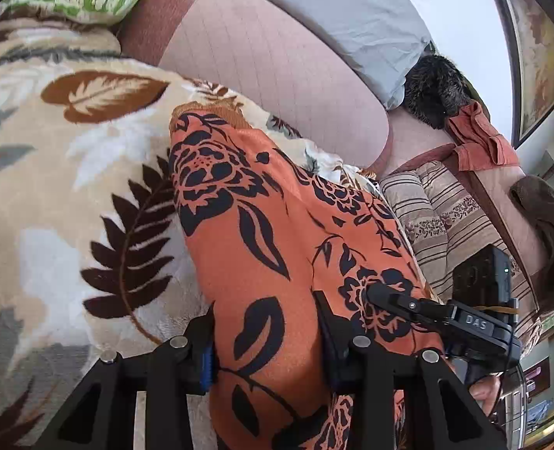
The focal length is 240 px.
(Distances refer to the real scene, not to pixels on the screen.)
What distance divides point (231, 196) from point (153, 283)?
0.072 meters

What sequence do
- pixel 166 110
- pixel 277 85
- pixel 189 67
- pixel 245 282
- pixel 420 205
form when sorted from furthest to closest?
pixel 420 205 → pixel 277 85 → pixel 189 67 → pixel 166 110 → pixel 245 282

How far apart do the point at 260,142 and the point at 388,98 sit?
0.683m

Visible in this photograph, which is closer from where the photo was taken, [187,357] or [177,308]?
[187,357]

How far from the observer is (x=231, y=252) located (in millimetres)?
105

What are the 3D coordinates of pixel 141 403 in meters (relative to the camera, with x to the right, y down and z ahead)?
(-0.070, 0.092, 0.082)

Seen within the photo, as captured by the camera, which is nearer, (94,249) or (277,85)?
(94,249)

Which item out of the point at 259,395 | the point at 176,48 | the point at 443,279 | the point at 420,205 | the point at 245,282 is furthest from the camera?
the point at 420,205

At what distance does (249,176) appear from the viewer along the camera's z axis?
0.145 meters

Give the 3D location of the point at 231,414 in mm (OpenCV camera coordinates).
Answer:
(-17, 72, 69)

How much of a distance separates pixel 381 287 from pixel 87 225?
0.224 m

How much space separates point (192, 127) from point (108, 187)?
7.7 centimetres

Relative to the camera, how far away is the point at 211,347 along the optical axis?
0.082 m

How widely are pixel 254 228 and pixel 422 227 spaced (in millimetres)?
678

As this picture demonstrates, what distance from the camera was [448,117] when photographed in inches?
25.64

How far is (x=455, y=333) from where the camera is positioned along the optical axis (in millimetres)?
132

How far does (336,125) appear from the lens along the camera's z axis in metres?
0.527

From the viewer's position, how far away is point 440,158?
714mm

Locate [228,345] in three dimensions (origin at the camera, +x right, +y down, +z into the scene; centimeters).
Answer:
(-1.8, 4.6, 8.2)

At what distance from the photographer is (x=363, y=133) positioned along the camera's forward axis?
58.3cm

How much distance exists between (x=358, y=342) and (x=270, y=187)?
0.104m

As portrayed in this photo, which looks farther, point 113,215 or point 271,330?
point 113,215

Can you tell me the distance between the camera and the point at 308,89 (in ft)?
1.439
